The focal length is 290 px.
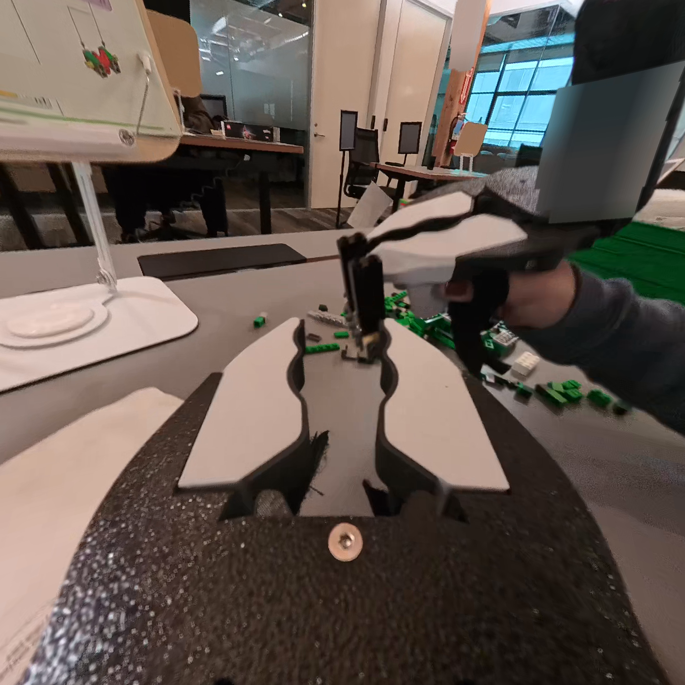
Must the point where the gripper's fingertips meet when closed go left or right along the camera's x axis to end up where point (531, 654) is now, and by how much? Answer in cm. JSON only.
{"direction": "right", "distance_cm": 2.5}

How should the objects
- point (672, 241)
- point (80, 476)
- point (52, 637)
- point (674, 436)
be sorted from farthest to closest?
point (672, 241) > point (674, 436) > point (80, 476) > point (52, 637)

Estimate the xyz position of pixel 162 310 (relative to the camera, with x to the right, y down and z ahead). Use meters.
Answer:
(-0.205, -0.036, 0.327)

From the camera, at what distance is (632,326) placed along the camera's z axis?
0.583ft

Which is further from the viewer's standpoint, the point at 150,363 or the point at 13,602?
the point at 150,363

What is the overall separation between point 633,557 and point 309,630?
23.9 cm

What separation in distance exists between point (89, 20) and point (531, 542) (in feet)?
1.410

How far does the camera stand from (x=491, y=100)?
4.951m

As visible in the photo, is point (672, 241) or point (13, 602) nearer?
point (13, 602)

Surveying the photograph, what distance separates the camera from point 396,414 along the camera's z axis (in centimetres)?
7.9

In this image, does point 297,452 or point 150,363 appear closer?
point 297,452

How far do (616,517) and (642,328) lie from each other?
0.126m

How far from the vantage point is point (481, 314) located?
0.178m

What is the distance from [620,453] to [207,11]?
423.6cm

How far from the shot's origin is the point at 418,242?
0.156 metres

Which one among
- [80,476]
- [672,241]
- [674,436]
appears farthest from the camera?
[672,241]

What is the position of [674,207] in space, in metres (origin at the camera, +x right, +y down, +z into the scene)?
(0.494, -0.201, 0.427)

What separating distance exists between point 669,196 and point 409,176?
2.333 metres

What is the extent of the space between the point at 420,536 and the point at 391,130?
537.0 centimetres

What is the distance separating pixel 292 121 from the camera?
352.6 cm

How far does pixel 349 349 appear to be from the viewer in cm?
31.1

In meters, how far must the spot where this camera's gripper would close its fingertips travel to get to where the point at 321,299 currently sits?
0.266

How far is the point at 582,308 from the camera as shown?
177 mm

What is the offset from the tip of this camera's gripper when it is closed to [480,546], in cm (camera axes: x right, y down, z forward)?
(2.3, 4.4, -9.5)

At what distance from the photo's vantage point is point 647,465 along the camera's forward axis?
0.228 meters

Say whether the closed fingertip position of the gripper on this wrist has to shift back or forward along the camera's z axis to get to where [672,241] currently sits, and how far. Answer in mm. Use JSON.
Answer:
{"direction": "forward", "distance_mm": 283}

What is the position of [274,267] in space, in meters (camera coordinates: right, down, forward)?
(-0.117, -0.129, 0.494)
